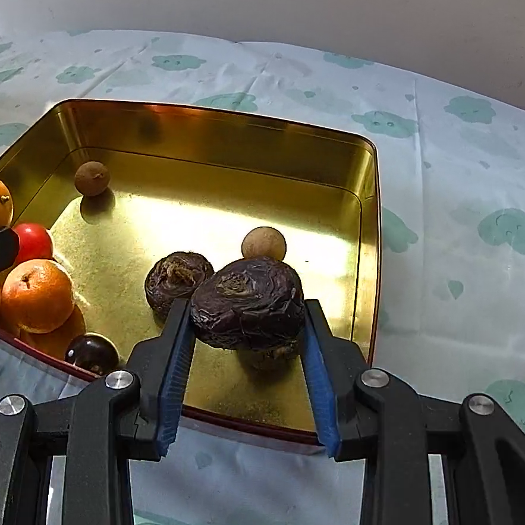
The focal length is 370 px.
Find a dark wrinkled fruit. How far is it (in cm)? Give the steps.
Pixel: (252, 305)
Opposite edges: (190, 312), (302, 298)
Size in the image = √((302 - 190)² + (312 - 298)²) = 113 px
Real size ≈ 3.5 cm
Distance from the camera = focal length × real size / size in the image = 370 × 3.5 / 113 = 11.5 cm
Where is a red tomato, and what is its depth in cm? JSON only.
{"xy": [34, 238], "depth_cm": 19.2}
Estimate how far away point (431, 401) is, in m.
0.071
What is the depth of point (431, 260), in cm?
21.5
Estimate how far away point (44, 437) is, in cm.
6.1
